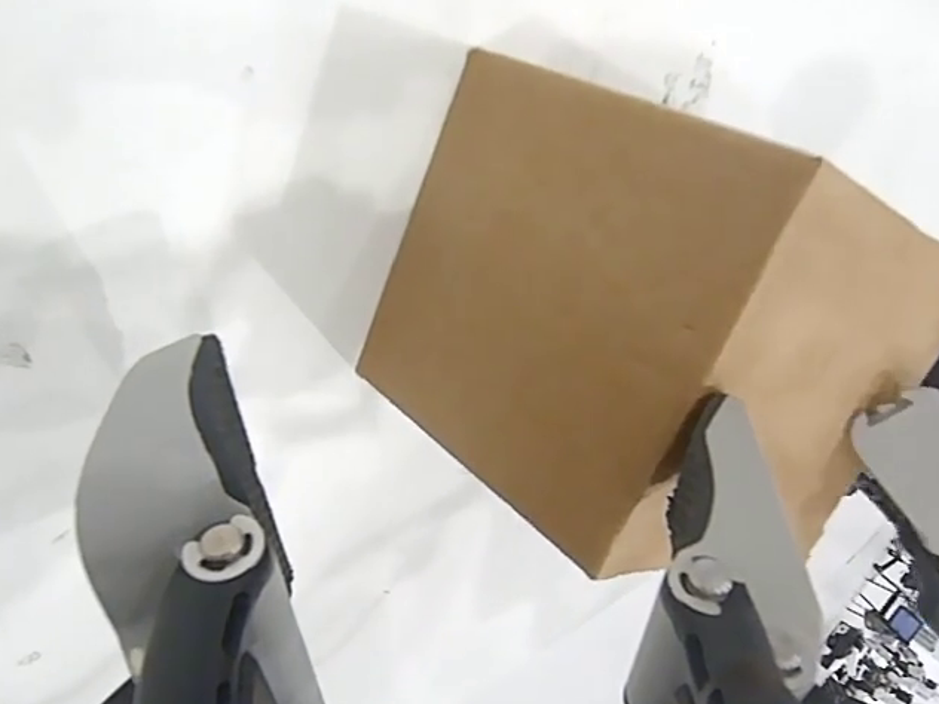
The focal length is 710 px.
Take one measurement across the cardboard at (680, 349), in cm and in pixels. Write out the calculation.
True size ≈ 12.9 cm
Edge pixels: (424, 176), (856, 469)
Apparent size = √((856 − 424)² + (469 − 176)²) = 522 px
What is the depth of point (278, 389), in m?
0.166
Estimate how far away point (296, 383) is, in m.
0.168
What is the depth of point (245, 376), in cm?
15.8
